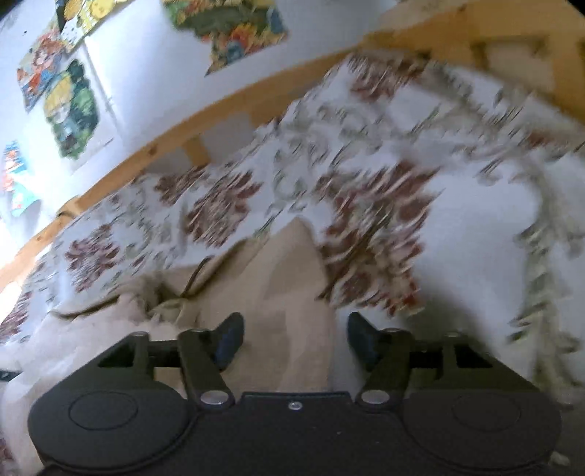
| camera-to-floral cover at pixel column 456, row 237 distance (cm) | 12.1 |
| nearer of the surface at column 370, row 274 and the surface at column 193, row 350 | surface at column 193, row 350 |
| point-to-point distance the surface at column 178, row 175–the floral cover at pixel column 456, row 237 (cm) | 69.7 |
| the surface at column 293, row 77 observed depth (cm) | 54.2 |
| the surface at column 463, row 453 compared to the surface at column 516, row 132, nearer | surface at column 463, row 453 |
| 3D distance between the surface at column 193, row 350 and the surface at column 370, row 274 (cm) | 14.1 |
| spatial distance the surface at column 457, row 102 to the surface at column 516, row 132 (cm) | 10.3 |
